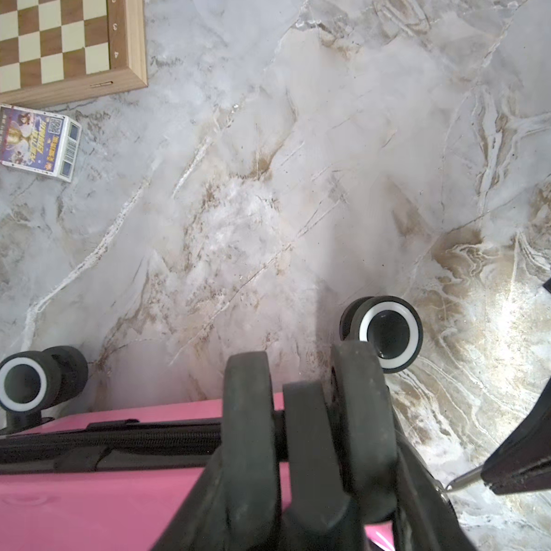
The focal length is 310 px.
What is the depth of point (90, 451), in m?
0.189
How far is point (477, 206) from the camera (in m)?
0.269
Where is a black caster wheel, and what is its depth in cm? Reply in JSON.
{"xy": [383, 321], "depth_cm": 23.8}
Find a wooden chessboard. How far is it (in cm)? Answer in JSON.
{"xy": [29, 51], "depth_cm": 30.9}
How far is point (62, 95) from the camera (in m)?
0.320
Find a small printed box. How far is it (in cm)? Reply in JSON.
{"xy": [35, 142], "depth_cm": 31.9}
